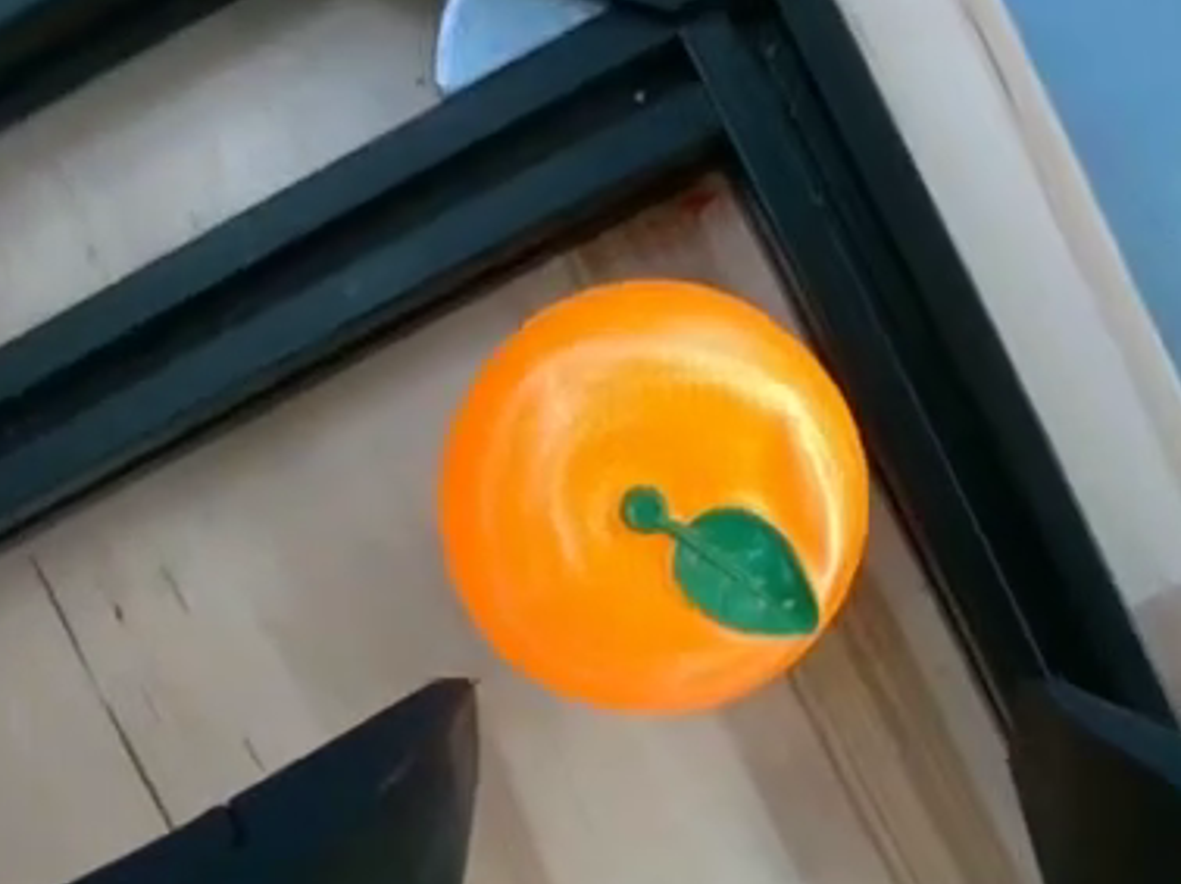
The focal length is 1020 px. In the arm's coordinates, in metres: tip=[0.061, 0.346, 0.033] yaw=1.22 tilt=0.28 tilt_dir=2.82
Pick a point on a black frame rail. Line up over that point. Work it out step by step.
Black frame rail: at (885, 270)
Going straight down, the gripper lands at: (767, 724)
Offset right in the image: about 0.016 m
Offset up in the image: about 0.054 m
Image right, in the arm's axes = (cos(yaw), sin(yaw)) = (cos(1.22), sin(1.22)) = (0.344, 0.939)
Image up, in the arm's axes = (-sin(yaw), cos(yaw)) = (-0.939, 0.344)
Move = offset right * image right + offset up * image up = 0.016 * (0.344, 0.939) + 0.054 * (-0.939, 0.344) = (-0.045, 0.034) m
New position = tip + move = (0.061, 0.346) + (-0.045, 0.034) = (0.016, 0.380) m
Distance to move = sqrt((-0.045)^2 + 0.034^2) = 0.056 m
Lined up before the move (within 0.02 m)? 0.056 >= 0.02, so no
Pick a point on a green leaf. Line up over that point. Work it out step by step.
Green leaf: at (657, 498)
Going straight down, the gripper lands at: (767, 724)
Offset right in the image: about -0.012 m
Offset up in the image: about 0.025 m
Image right, in the arm's axes = (cos(yaw), sin(yaw)) = (cos(1.22), sin(1.22)) = (0.344, 0.939)
Image up, in the arm's axes = (-sin(yaw), cos(yaw)) = (-0.939, 0.344)
Move = offset right * image right + offset up * image up = -0.012 * (0.344, 0.939) + 0.025 * (-0.939, 0.344) = (-0.028, -0.003) m
New position = tip + move = (0.061, 0.346) + (-0.028, -0.003) = (0.033, 0.343) m
Distance to move = sqrt((-0.028)^2 + (-0.003)^2) = 0.028 m
Lined up before the move (within 0.02 m)? 0.028 >= 0.02, so no
